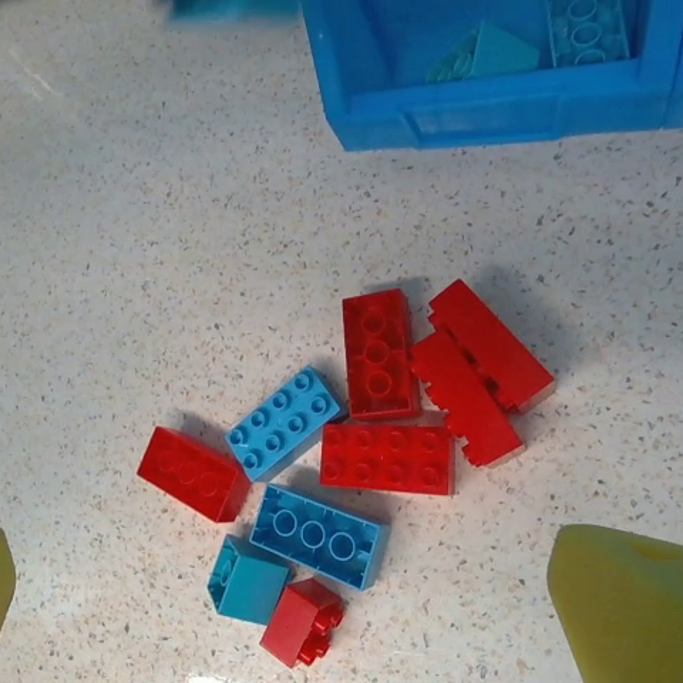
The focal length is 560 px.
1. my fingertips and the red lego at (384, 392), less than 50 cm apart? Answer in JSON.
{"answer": true}
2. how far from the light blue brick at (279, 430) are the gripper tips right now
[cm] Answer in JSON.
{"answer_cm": 20.8}
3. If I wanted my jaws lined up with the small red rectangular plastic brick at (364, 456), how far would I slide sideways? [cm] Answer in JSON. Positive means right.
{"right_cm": 4.4}
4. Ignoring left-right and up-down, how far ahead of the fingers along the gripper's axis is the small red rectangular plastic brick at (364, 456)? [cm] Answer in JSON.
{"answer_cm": 15.5}
